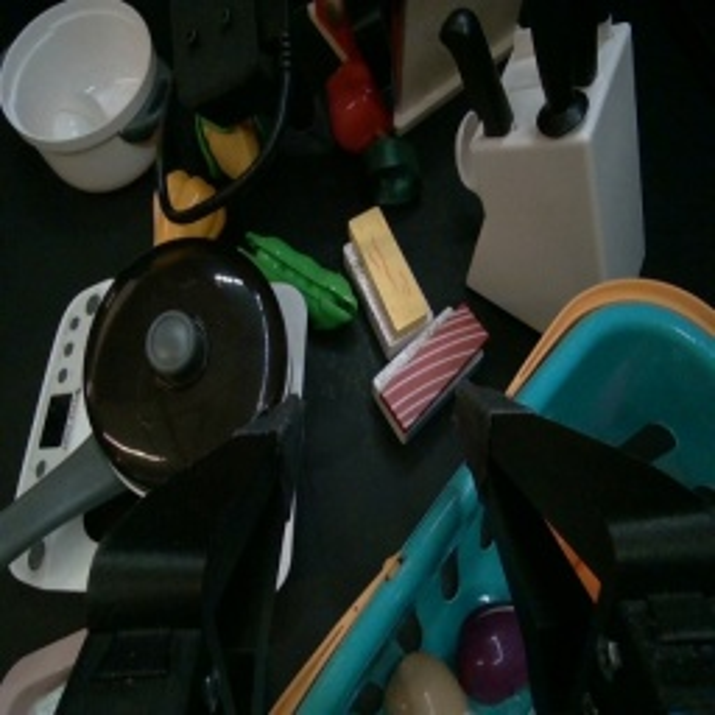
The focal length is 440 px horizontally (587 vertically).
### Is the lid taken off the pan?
No, the lid is on the pan.

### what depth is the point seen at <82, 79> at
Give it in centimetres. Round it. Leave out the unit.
38

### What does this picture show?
A black gripper reaches over a dark surface holding toy-like food, a lidded pan on a white panel with buttons, a white knife block, a white container and a teal basket.

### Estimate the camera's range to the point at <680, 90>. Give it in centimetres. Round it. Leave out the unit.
39

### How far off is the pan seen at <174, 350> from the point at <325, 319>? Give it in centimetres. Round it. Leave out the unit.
11

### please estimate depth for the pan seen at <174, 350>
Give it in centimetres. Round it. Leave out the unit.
23

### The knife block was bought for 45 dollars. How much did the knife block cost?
The knife block cost 45 dollars.

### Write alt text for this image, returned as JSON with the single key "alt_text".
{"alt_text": "View past two black gripper jaws of a dark surface with a lidded pan, a knife block, colourful food-like objects and a teal basket."}

